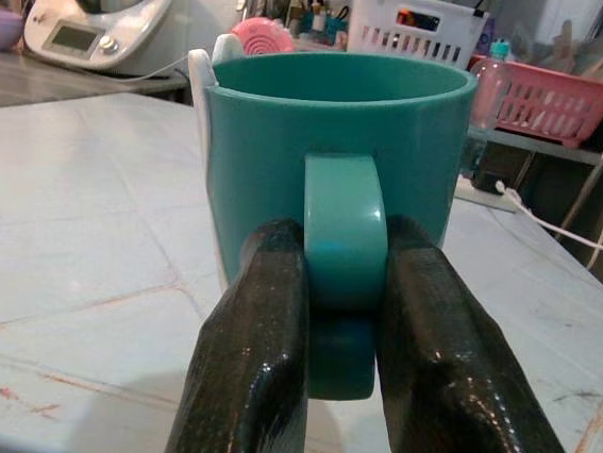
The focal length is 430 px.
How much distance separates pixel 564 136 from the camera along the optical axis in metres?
0.786

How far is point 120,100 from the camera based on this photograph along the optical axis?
2.763 feet

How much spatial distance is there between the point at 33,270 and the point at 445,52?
0.735 metres

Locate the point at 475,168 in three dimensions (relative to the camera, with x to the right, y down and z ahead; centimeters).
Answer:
(31.5, -10.5, 77.0)

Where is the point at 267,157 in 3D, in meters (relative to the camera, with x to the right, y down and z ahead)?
(-0.008, -0.016, 0.101)

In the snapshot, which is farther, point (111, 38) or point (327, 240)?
point (111, 38)

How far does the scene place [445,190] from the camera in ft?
0.394

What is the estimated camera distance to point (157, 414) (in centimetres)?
17.9

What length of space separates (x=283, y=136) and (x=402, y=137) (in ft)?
0.087

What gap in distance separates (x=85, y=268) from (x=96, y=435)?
5.16 inches

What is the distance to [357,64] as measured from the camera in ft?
0.541

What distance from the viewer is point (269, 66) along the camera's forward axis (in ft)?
0.533

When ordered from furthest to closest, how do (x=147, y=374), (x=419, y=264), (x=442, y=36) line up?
(x=442, y=36), (x=147, y=374), (x=419, y=264)

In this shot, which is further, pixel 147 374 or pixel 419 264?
pixel 147 374

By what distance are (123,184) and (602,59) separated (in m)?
0.900

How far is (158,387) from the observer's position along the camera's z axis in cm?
19.2

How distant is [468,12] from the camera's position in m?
0.729

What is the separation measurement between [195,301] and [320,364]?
190 millimetres

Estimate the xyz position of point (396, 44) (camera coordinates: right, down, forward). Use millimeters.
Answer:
(170, -327, 764)

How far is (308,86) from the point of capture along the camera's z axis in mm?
171

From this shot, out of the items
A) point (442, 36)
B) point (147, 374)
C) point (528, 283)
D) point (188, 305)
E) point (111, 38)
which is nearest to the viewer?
point (147, 374)

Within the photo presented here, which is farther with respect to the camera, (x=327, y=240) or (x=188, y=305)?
(x=188, y=305)

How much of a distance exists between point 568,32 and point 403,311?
1.176m
